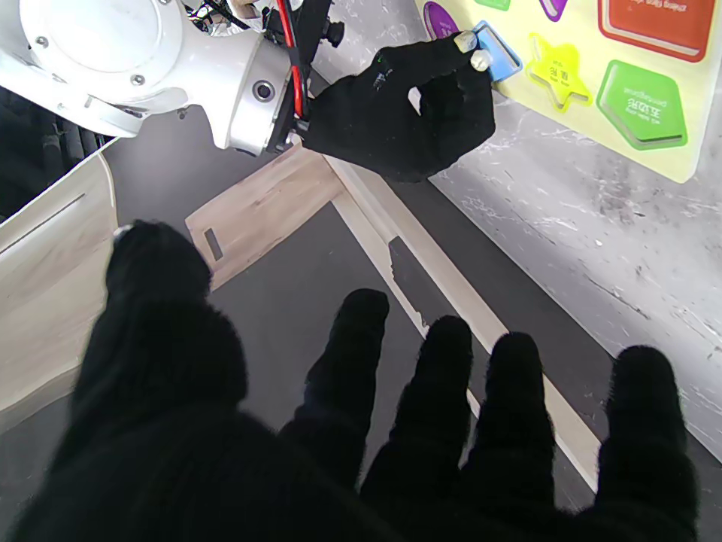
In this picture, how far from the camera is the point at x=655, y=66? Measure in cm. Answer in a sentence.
The estimated depth of the point at x=655, y=66 from the camera is 17.0 centimetres.
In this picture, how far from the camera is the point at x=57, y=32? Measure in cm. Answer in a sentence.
The estimated depth of the point at x=57, y=32 from the camera is 21.1 centimetres.
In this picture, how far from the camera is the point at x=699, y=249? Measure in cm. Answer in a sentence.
The estimated depth of the point at x=699, y=249 from the camera is 22.6 centimetres.
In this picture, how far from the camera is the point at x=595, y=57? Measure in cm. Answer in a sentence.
The estimated depth of the point at x=595, y=57 from the camera is 19.4 centimetres.
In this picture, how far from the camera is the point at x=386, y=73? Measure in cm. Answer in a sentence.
The estimated depth of the point at x=386, y=73 from the camera is 24.5 centimetres.
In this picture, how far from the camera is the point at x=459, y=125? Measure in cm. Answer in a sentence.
The estimated depth of the point at x=459, y=125 from the camera is 28.4 centimetres.
